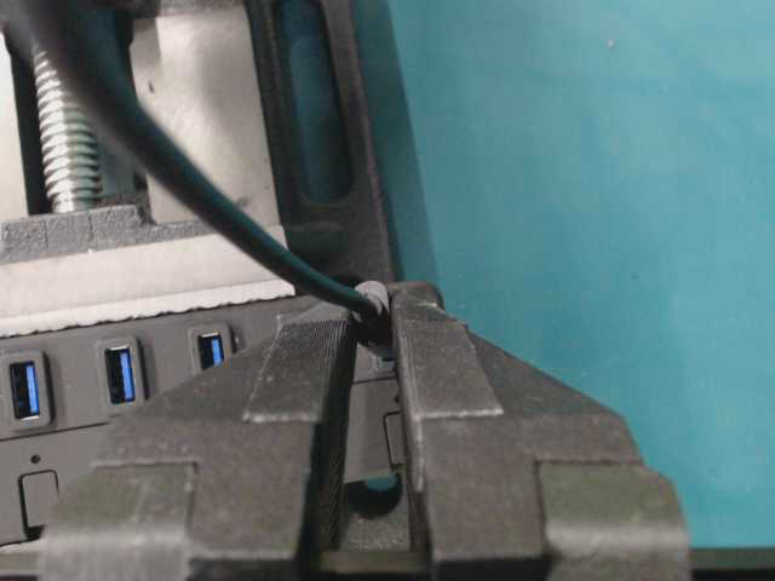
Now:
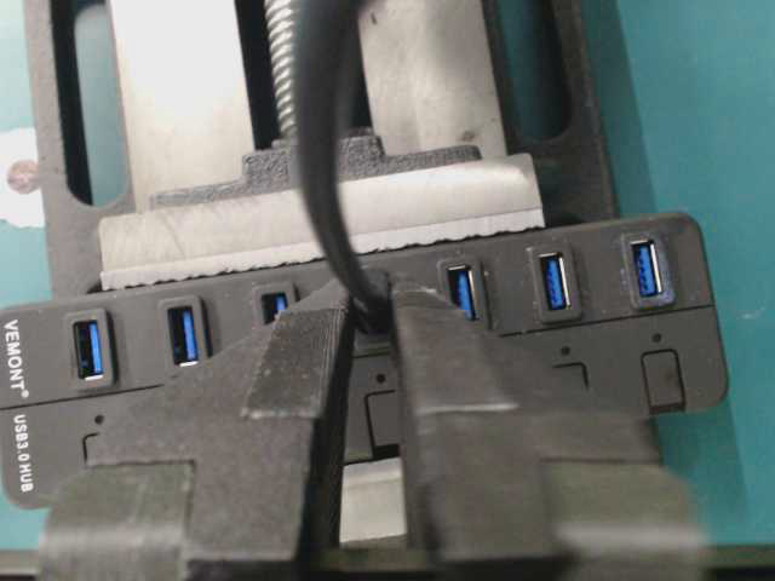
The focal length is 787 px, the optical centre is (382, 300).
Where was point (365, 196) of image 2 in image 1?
[122, 264]
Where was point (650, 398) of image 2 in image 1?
[391, 456]
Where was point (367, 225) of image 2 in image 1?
[122, 293]
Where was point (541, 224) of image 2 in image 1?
[292, 292]
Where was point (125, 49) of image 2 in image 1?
out of view
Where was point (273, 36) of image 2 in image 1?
[42, 104]
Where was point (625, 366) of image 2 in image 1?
[369, 426]
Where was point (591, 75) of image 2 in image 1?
[371, 143]
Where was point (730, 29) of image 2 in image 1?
[504, 103]
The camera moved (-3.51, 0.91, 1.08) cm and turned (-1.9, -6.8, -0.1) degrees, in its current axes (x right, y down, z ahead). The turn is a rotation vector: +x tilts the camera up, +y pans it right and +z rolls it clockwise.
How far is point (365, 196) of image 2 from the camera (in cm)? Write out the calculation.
Same point in image 1: (122, 264)
Lens distortion: small
Corrected for the turn = (122, 264) rotated by (1.9, 6.8, 0.1) degrees = (222, 239)
Shift in x = 222 - 365 = -143 px
Pixels from centre = 222 - 382 = -160 px
Depth = (focal length × move right - pixels from centre × move ahead) / shift = (787 × (-3.51) - (-160) × 1.08) / (-143) = (-2762.37 - (-172.8)) / (-143) = -2589.57 / (-143) = 18.1 cm
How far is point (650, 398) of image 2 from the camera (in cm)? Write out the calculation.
Same point in image 1: (391, 456)
Lens distortion: small
Corrected for the turn = (391, 456) rotated by (1.9, 6.8, 0.1) degrees = (484, 430)
Shift in x = 484 - 650 = -166 px
Pixels from centre = 484 - 382 = 102 px
Depth = (focal length × move right - pixels from centre × move ahead) / shift = (787 × (-3.51) - 102 × 1.08) / (-166) = (-2762.37 - 110.16) / (-166) = -2872.53 / (-166) = 17.3 cm
